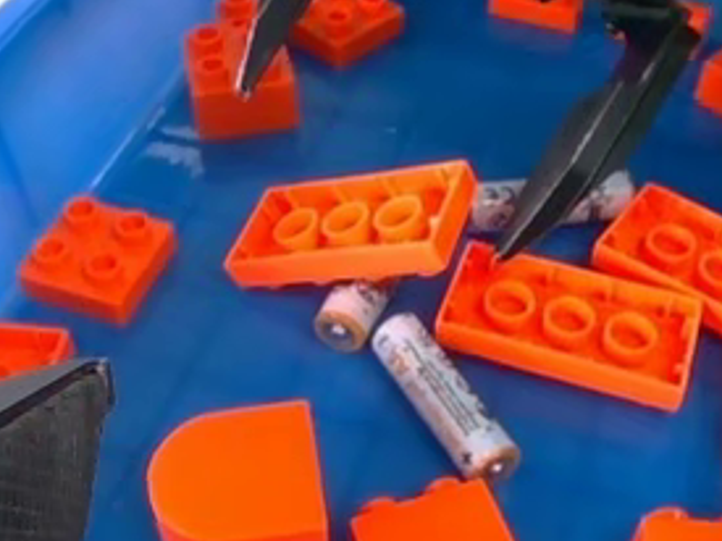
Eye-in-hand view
I'm curious how wide the orange brick at column 101, row 258 is. Measure in cm.
3 cm
need distance the slim grey battery at column 445, row 403 to the orange brick at column 101, row 258
Measure in cm.
9 cm
